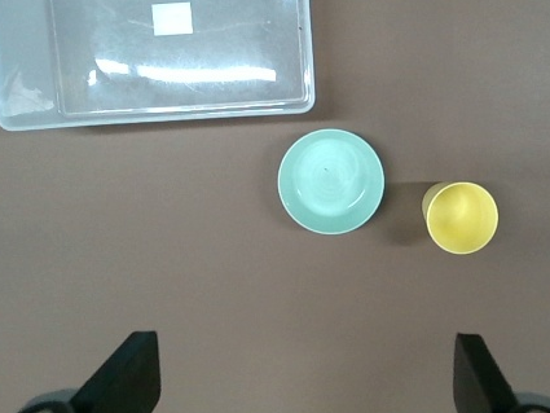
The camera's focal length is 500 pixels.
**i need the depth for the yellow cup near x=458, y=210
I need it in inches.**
22.7 in

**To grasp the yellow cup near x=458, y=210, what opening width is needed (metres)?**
0.077 m

